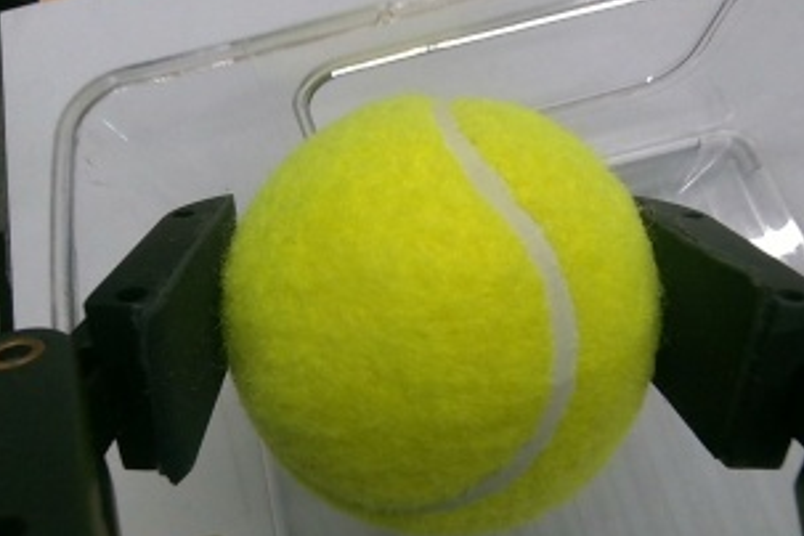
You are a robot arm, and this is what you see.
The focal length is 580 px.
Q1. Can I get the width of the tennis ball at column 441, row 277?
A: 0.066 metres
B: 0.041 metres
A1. A

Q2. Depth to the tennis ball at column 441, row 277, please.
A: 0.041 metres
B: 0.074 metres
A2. B

